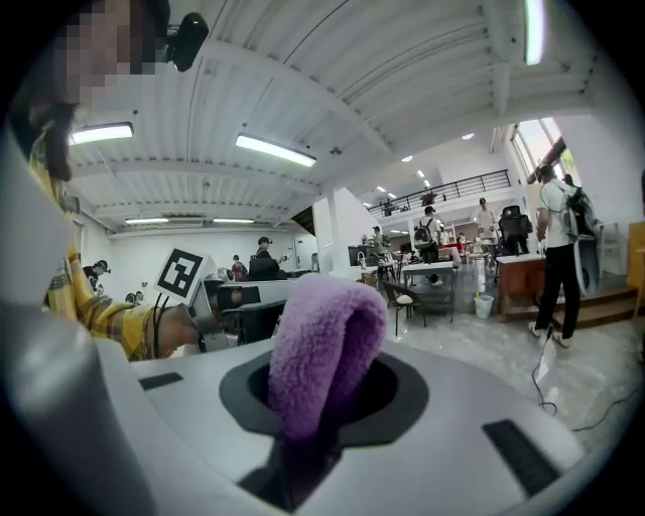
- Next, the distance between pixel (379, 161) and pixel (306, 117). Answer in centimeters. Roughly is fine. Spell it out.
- one hundred fifty-six centimetres
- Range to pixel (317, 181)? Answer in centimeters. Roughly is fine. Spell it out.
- three hundred fifty-one centimetres
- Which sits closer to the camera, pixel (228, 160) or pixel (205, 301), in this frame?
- pixel (205, 301)
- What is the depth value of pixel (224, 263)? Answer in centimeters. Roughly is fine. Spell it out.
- four hundred sixty-six centimetres
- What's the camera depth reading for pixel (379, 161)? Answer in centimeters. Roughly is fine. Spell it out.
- two hundred fifty-two centimetres
